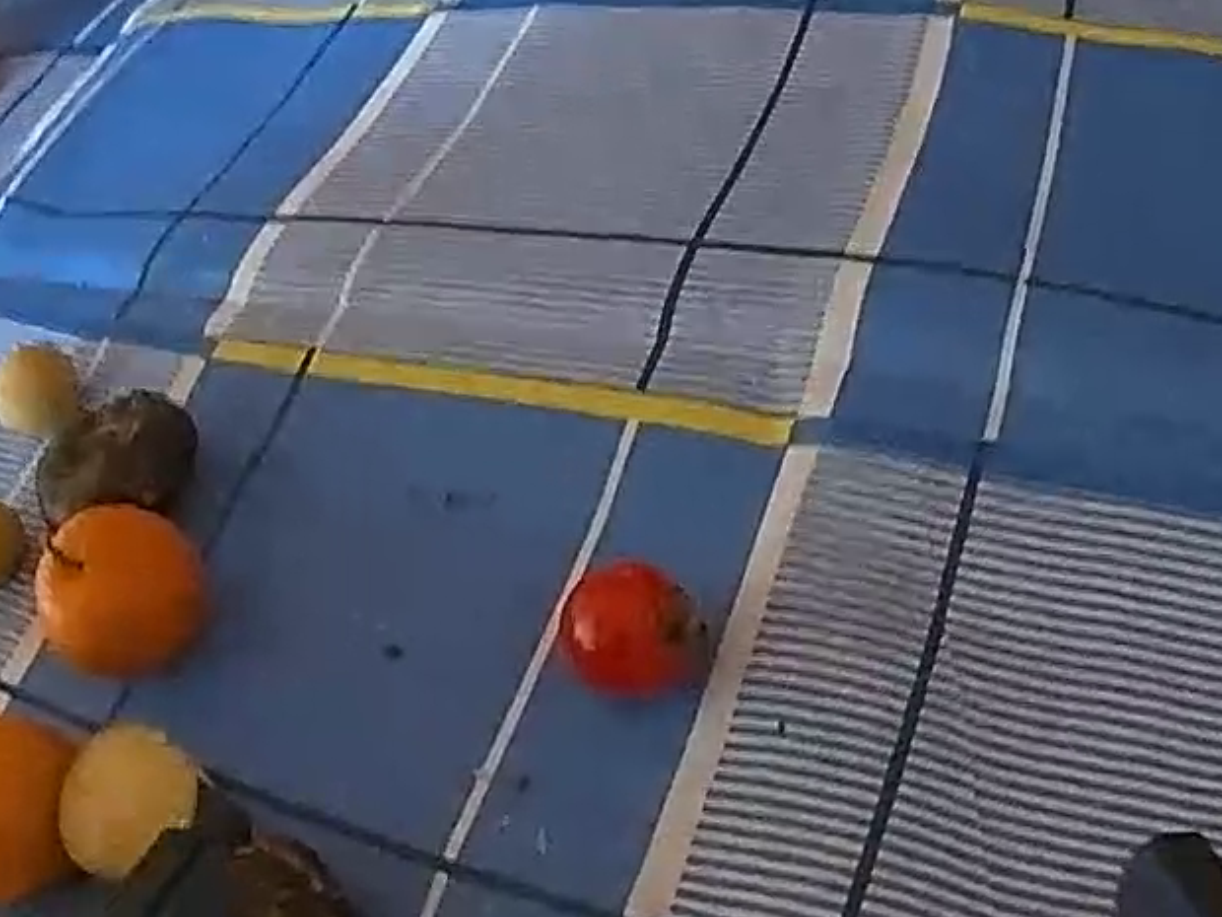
[INFO] camera-to-tomato at (629, 624) distance: 219 millimeters
[INFO] the tomato at (629, 624) width: 28 millimeters
